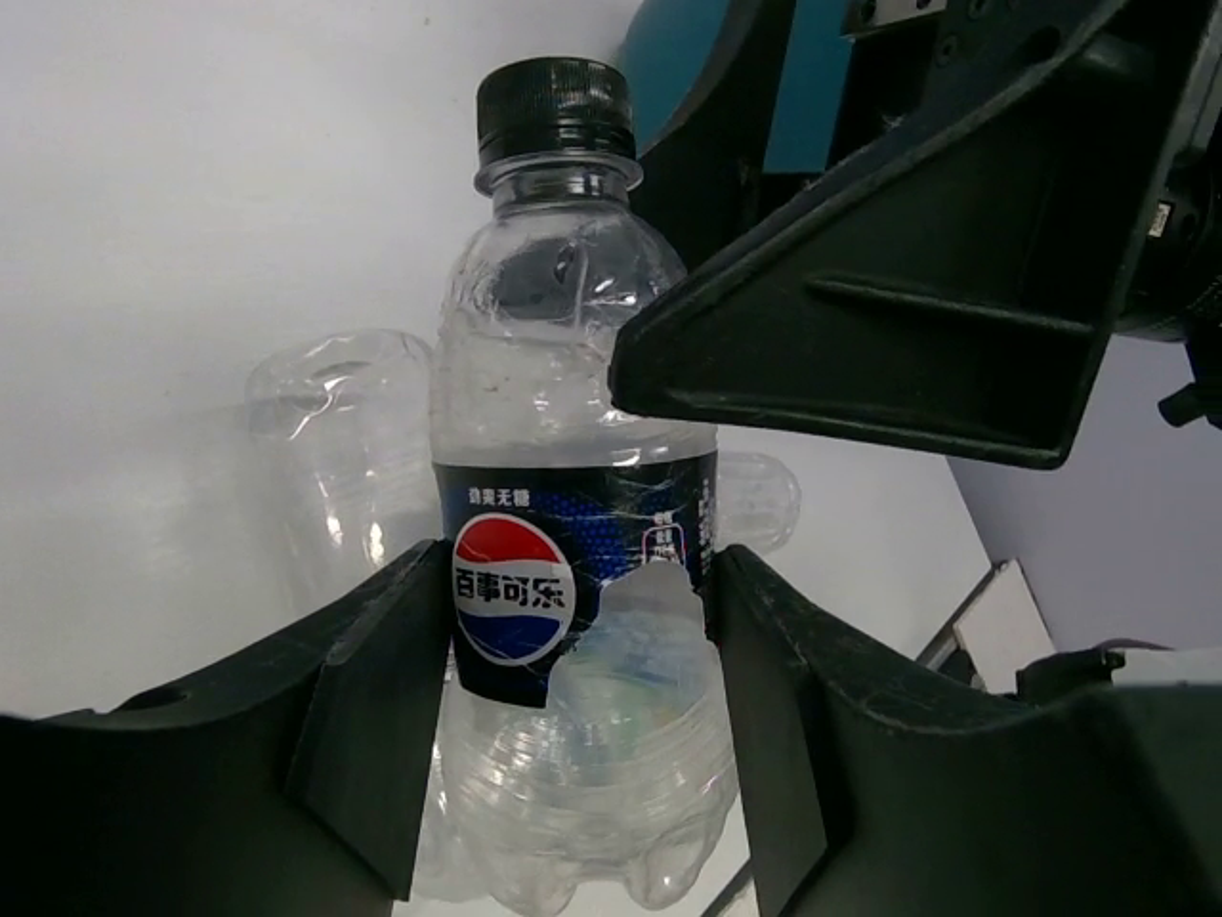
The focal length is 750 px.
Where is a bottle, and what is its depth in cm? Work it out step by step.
Location: (587, 755)
Edges: (546, 60), (595, 878)
Size in pixels = sqrt((595 - 546)^2 + (878 - 60)^2) = 819 px
Real size: about 14.8 cm
Distance = focal length * real size / size in pixels = 750 * 14.8 / 819 = 13.6 cm
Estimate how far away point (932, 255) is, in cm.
12.0
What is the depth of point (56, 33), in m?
0.28
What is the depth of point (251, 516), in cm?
27.7
